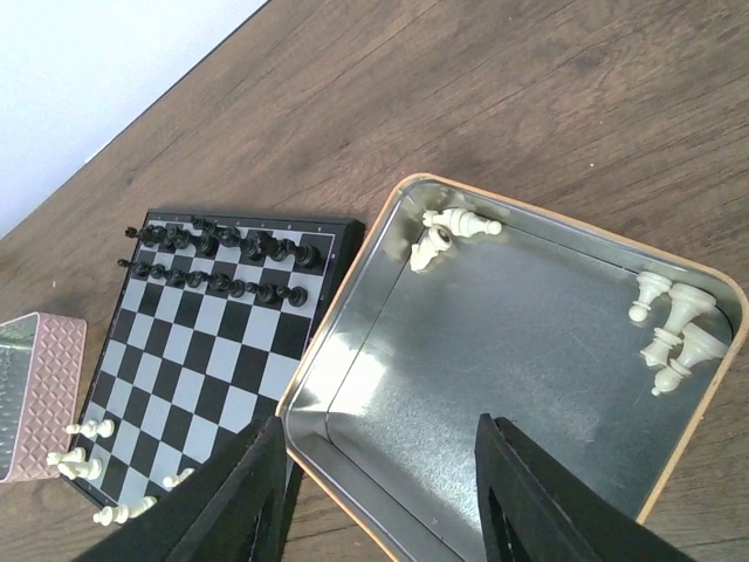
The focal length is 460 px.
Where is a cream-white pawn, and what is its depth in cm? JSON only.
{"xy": [464, 223], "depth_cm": 28.4}
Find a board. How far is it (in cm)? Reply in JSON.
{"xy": [199, 362], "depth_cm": 38.2}
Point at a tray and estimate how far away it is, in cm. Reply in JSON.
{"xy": [513, 328], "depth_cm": 26.9}
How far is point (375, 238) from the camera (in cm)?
27.9
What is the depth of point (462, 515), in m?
0.256
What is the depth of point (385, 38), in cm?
39.2
